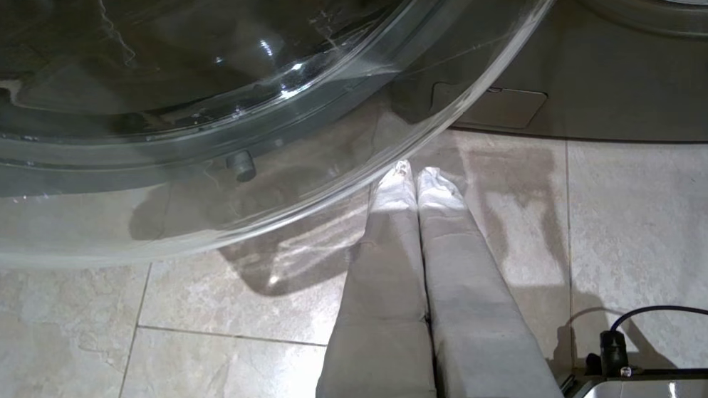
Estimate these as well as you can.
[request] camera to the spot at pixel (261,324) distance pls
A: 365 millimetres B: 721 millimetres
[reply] B
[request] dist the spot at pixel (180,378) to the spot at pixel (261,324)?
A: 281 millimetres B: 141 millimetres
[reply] B
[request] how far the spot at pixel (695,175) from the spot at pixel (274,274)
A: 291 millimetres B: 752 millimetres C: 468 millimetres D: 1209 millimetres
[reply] B
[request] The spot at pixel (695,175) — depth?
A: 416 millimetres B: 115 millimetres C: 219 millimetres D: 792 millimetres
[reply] D
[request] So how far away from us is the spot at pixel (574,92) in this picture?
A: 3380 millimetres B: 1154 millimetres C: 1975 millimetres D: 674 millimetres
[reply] D
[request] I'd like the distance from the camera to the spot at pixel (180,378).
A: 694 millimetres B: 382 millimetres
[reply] A
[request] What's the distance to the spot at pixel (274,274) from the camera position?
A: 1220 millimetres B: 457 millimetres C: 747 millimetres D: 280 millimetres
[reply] C
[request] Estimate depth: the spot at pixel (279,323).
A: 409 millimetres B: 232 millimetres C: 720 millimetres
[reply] C
